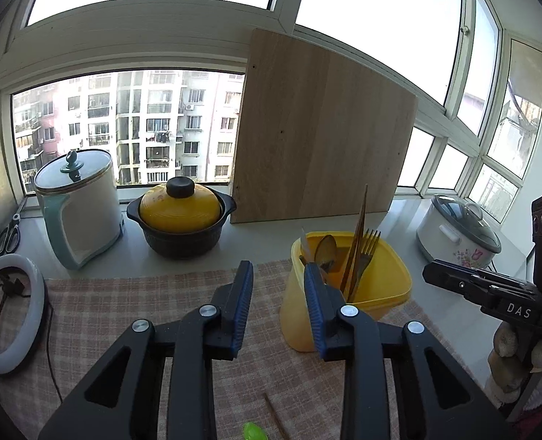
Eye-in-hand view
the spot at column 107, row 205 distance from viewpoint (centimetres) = 31.5
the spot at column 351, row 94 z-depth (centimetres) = 44.2
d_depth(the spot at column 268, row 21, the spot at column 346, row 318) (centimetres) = 24.1
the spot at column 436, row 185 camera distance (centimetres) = 110.3
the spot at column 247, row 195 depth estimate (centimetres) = 47.3
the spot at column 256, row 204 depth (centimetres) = 49.4
